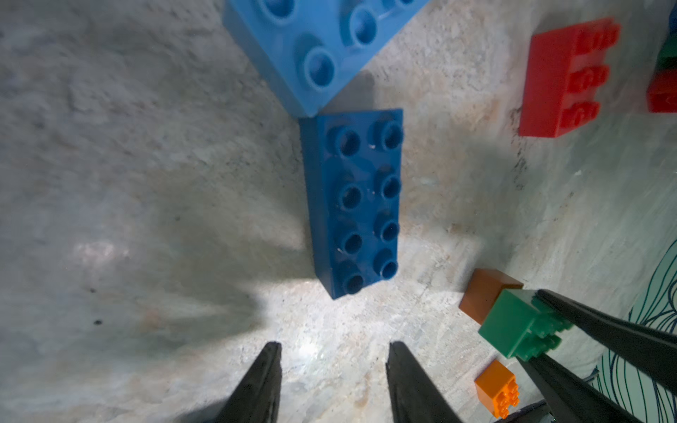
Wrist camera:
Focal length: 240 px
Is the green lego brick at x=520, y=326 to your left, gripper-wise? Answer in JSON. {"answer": false}
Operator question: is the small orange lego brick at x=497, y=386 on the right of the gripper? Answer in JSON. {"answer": true}
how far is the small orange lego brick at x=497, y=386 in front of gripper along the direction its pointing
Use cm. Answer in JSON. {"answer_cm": 6.9}
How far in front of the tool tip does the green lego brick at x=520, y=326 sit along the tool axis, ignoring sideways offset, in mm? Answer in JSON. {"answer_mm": 30}
